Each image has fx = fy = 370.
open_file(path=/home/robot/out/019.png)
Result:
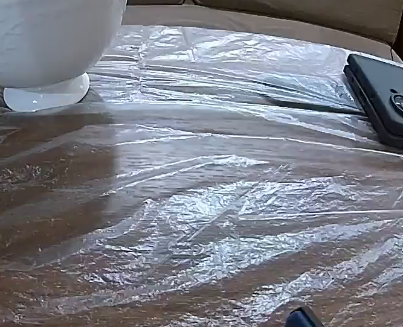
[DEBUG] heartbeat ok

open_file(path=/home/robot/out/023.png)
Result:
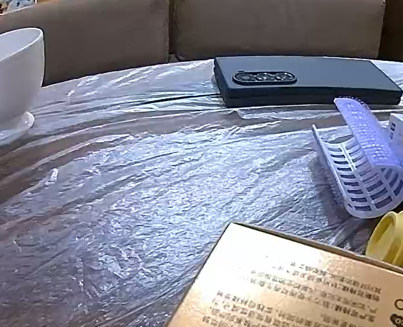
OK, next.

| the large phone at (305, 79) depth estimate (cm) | 28.9 |
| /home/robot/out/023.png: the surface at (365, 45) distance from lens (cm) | 154.2 |
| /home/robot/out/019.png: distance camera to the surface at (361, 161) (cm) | 17.5 |
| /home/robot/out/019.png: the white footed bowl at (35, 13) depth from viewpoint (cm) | 11.3 |
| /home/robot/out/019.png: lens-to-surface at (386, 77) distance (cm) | 21.2 |
